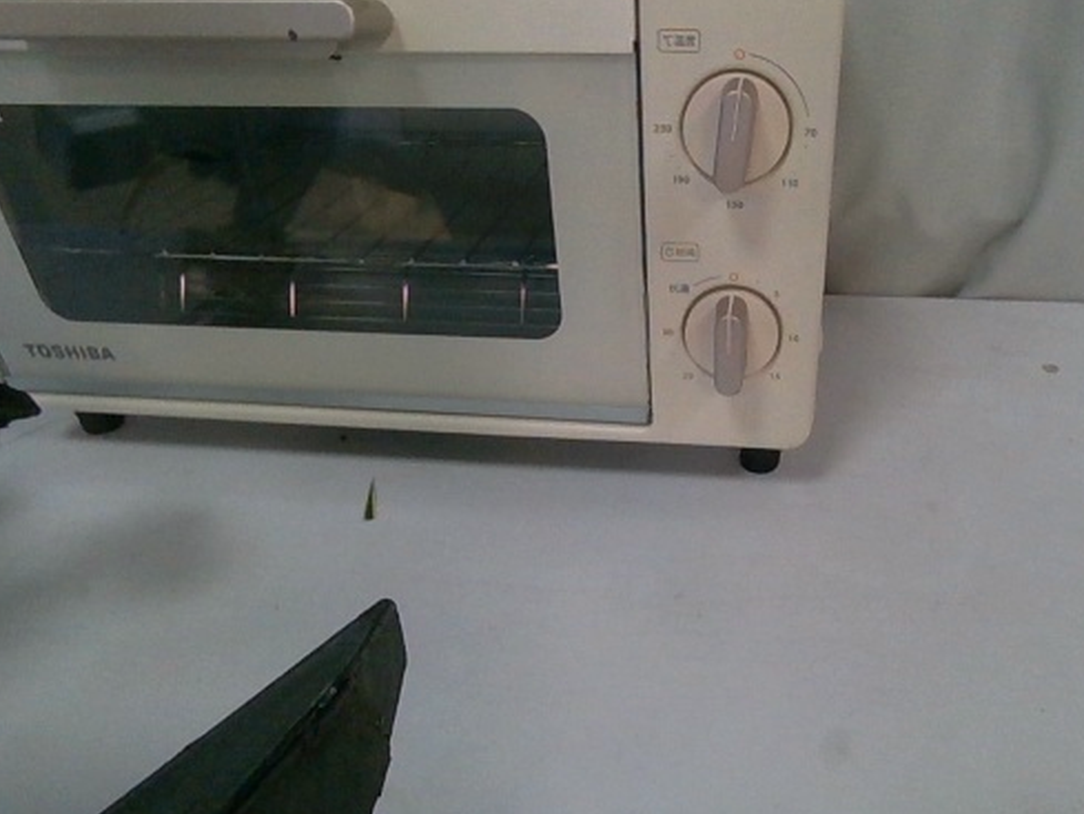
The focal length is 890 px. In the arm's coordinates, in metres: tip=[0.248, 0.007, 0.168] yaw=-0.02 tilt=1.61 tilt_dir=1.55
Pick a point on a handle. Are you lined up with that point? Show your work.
Handle: pixel (167, 16)
Spot straight below the gripper: below the image
Offset right in the image: about -0.163 m
Offset up in the image: about 0.216 m
Image right, in the arm's axes = (cos(yaw), sin(yaw)) = (cos(-0.02), sin(-0.02)) = (1.000, -0.020)
Image up, in the arm's axes = (-sin(yaw), cos(yaw)) = (0.020, 1.000)
Move = offset right * image right + offset up * image up = -0.163 * (1.000, -0.020) + 0.216 * (0.020, 1.000) = (-0.159, 0.219) m
Target = tip + move = (0.248, 0.007) + (-0.159, 0.219) = (0.089, 0.226) m
Distance to move = sqrt((-0.159)^2 + 0.219^2) = 0.271 m
Lined up (within 0.02 m)? 0.271 >= 0.02, so no
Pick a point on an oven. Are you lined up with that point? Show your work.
Oven: pixel (597, 216)
Spot straight below the gripper: below the image
Offset right in the image: about -0.037 m
Offset up in the image: about 0.228 m
Image right, in the arm's axes = (cos(yaw), sin(yaw)) = (cos(-0.02), sin(-0.02)) = (1.000, -0.020)
Image up, in the arm's axes = (-sin(yaw), cos(yaw)) = (0.020, 1.000)
Move = offset right * image right + offset up * image up = -0.037 * (1.000, -0.020) + 0.228 * (0.020, 1.000) = (-0.032, 0.229) m
Target = tip + move = (0.248, 0.007) + (-0.032, 0.229) = (0.216, 0.236) m
Distance to move = sqrt((-0.032)^2 + 0.229^2) = 0.231 m
Lined up (within 0.02 m)? 0.231 >= 0.02, so no
